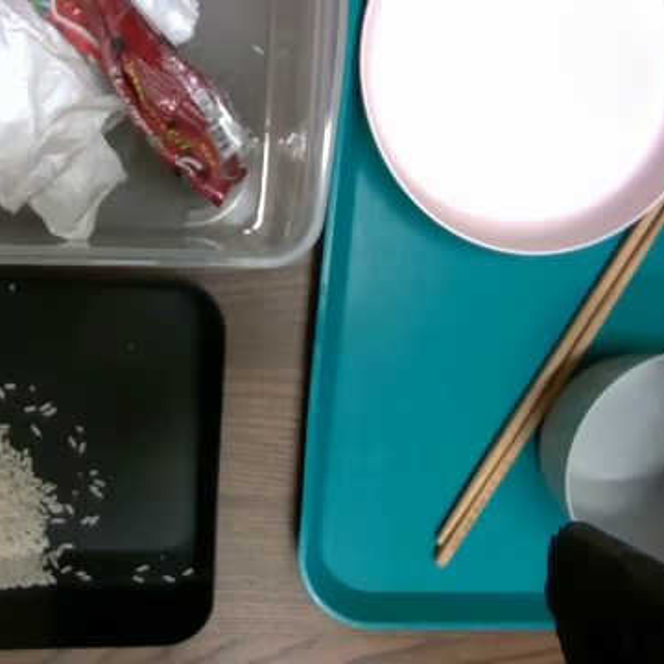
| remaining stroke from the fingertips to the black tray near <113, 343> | 21cm |
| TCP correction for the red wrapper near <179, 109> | Left by 4cm, up by 4cm |
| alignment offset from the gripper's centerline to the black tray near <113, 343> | Left by 8cm, down by 7cm |
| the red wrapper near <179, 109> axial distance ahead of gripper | 21cm |
